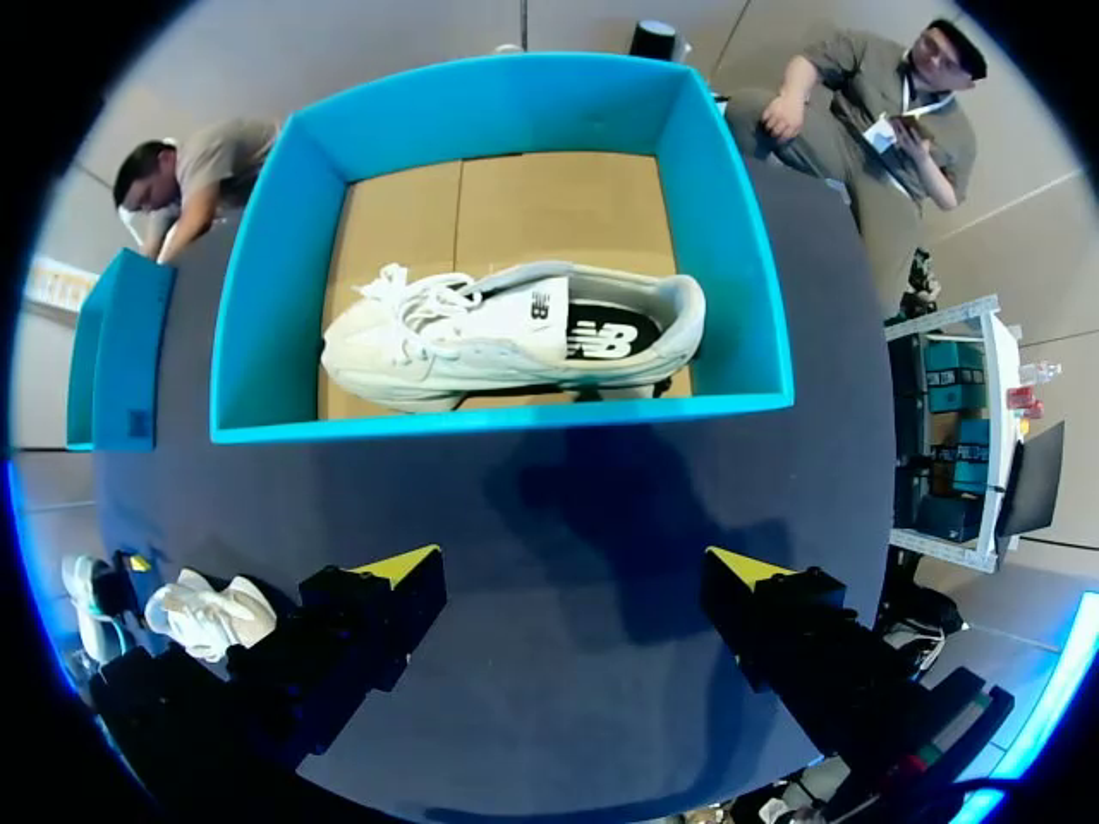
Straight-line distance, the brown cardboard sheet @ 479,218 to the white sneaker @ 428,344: 17.9 centimetres.
